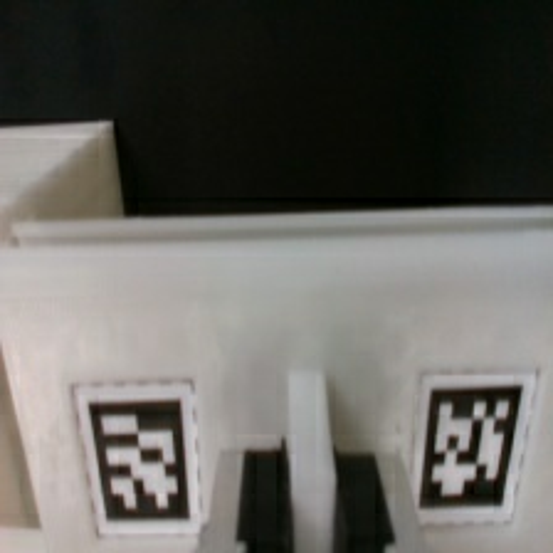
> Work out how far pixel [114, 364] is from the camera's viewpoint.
0.105m
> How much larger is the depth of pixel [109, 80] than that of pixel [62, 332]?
0.030m
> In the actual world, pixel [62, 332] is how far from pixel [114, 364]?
0.014m
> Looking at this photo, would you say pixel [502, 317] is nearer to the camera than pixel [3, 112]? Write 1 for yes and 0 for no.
1
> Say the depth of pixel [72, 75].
0.133m
